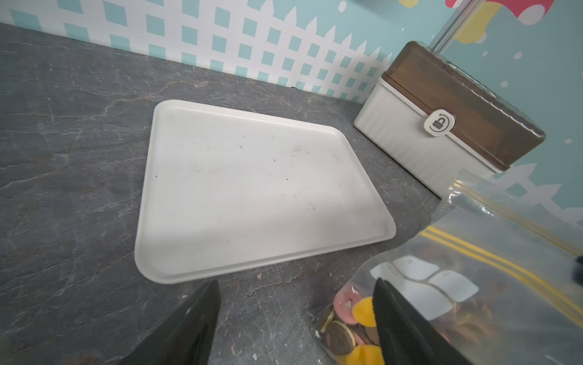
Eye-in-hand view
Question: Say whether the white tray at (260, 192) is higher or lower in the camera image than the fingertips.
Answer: Higher

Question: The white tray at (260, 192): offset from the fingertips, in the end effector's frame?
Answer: Left: 5.1 cm, down: 6.8 cm, forward: 20.0 cm

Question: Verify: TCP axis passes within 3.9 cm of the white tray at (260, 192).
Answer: No

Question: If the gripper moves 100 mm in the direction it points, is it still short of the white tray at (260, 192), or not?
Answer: Yes

